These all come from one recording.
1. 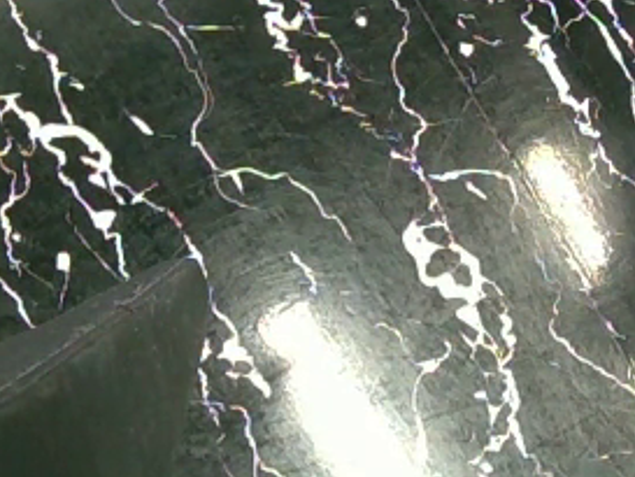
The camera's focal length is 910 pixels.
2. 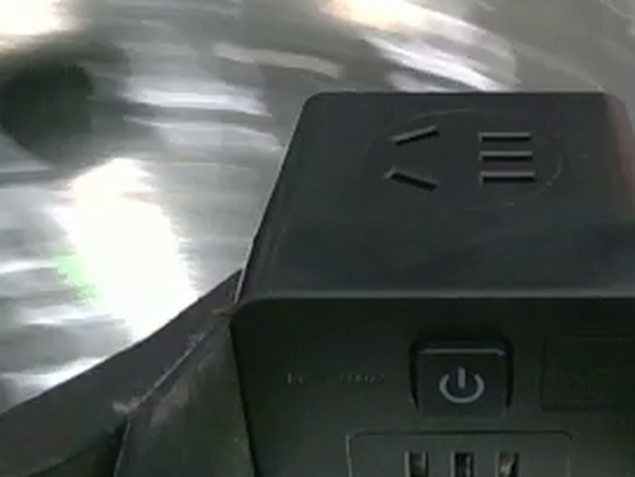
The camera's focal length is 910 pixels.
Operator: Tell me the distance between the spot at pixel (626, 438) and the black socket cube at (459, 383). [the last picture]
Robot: 2.5 centimeters
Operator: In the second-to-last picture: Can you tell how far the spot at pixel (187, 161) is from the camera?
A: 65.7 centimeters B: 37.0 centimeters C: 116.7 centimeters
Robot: B
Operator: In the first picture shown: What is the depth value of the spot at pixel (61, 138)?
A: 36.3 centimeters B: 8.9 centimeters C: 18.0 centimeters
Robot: A
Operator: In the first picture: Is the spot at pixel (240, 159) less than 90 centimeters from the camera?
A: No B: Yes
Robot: B
